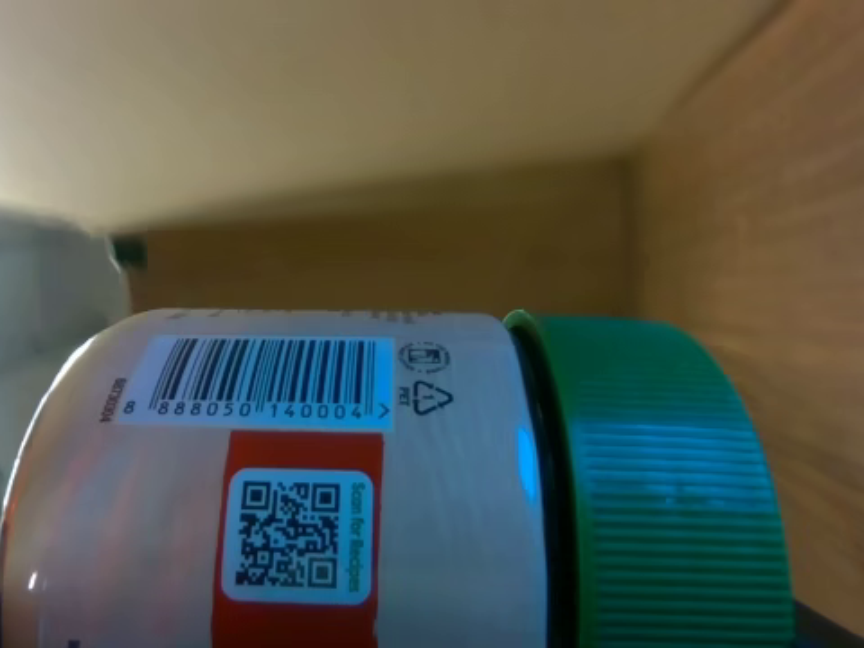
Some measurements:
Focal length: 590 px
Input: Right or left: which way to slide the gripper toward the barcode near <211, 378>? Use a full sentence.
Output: Compared with the jaws, the barcode near <211, 378> is off to the left.
